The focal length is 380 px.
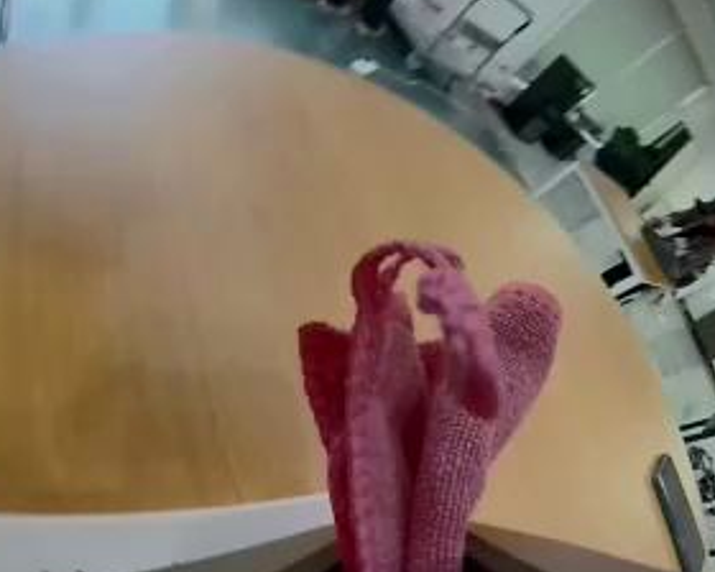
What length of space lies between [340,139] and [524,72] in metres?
4.393

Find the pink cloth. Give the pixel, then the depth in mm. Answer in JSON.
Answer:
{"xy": [412, 478], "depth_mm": 91}

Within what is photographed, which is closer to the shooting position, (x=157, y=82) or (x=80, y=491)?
(x=80, y=491)

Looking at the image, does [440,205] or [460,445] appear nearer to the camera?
[460,445]

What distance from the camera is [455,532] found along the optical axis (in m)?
0.081

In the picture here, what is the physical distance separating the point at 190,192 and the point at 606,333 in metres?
0.526

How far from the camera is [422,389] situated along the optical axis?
0.337 ft

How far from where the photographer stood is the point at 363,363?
101 mm

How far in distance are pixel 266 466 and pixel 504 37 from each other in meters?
3.482

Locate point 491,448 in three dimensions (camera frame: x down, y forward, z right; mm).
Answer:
(44, 95, 36)

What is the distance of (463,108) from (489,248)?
3.238 meters

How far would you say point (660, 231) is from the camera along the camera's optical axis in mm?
2608

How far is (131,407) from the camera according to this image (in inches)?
6.38

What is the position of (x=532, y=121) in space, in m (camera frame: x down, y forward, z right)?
(-1.755, 3.636, 1.767)

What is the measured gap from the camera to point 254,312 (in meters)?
0.220

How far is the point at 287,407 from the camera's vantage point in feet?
0.655

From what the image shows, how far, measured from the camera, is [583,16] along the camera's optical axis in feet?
10.168

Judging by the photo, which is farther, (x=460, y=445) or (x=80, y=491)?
(x=80, y=491)
